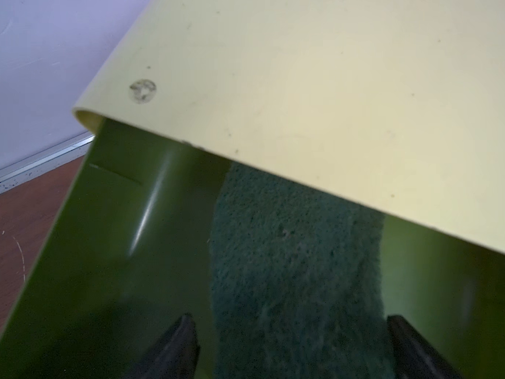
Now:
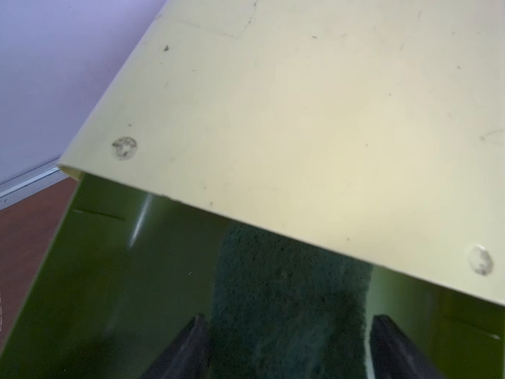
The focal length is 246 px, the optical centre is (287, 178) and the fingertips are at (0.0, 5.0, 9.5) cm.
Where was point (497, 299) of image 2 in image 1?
out of view
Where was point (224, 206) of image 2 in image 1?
[251, 155]
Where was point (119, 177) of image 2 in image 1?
[137, 121]
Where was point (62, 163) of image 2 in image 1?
[78, 107]
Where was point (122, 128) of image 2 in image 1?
[141, 70]
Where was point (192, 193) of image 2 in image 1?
[216, 140]
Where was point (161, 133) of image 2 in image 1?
[186, 77]
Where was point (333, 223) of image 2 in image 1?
[374, 178]
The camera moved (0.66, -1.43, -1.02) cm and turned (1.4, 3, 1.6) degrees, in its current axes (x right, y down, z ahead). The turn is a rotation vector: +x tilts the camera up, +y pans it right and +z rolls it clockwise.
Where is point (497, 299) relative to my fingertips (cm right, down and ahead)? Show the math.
Match in image 1: out of view, so can't triangulate
Depth ≈ 8.3 cm
Right of the camera ≈ 7.1 cm
Down from the camera ≈ 3.8 cm
From the fingertips = (right, down, depth) - fingertips = (7.1, 3.8, 8.3) - (0.0, 5.0, 9.5) = (7.1, -1.2, -1.2) cm
Between the fingers? no
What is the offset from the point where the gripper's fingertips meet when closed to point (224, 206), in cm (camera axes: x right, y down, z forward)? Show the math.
Match in image 1: (251, 155)
Lens distortion: small
With the camera's turn undone = (251, 155) rotated by (-1.4, -3, -1.6) degrees = (237, 162)
Disparity in y = 162 - 206 = -44 px
Pixels from centre = 162 - 178 = -16 px
Depth = (focal length · move down - pixels from centre · move ahead) / disparity = (246 · (-1.43) - (-16) · (-1.02)) / (-44) = (-351.78 - 16.32) / (-44) = -368.1 / (-44) = 8.4 cm
Right of the camera = (x - centre x) · depth / focal length = (224 - 287) · 8.4 / 246 = -2.2 cm
Down from the camera = (y - centre y) · depth / focal length = (206 - 178) · 8.4 / 246 = 1.0 cm
From the fingertips = (right, down, depth) - fingertips = (-2.2, 1.0, 8.4) - (0.0, 5.0, 9.5) = (-2.2, -4.0, -1.1) cm
Between the fingers? no
